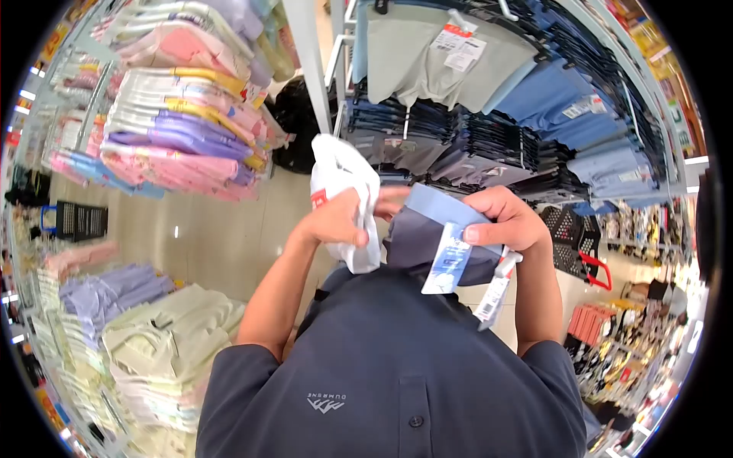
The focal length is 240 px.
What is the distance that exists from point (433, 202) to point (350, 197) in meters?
0.127

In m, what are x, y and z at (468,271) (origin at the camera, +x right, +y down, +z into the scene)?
(0.135, 0.054, 0.257)

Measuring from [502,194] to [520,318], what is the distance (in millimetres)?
239

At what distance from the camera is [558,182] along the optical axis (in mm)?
615

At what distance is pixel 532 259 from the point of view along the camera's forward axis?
0.792 ft

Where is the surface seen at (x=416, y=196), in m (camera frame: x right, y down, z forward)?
(0.064, -0.033, 0.242)

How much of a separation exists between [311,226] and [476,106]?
1.490ft

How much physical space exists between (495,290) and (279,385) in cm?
26.5

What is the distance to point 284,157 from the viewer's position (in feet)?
4.222

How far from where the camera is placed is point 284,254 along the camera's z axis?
33.9 cm

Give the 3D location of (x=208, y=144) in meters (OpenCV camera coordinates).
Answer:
(-0.352, -0.196, 0.455)

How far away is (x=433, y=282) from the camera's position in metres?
0.225

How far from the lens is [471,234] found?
21.4 cm

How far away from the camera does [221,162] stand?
494 mm

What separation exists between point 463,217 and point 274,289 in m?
0.276

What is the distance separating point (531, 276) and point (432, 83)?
38.6 cm

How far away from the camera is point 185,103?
36.5cm

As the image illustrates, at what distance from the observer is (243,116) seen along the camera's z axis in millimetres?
536
